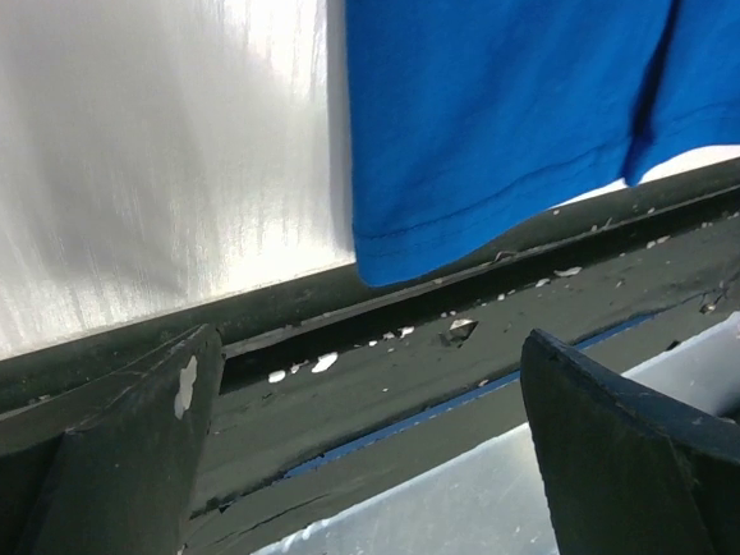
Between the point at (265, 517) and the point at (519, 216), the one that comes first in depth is the point at (519, 216).
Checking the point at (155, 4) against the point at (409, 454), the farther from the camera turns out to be the point at (409, 454).
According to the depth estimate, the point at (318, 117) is 0.139 m from the camera.
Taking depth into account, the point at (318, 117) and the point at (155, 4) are 0.046 m apart.
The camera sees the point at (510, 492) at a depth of 0.412 m.
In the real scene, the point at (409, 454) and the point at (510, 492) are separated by 0.172 m, point to point.
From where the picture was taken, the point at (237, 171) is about 0.137 m away.
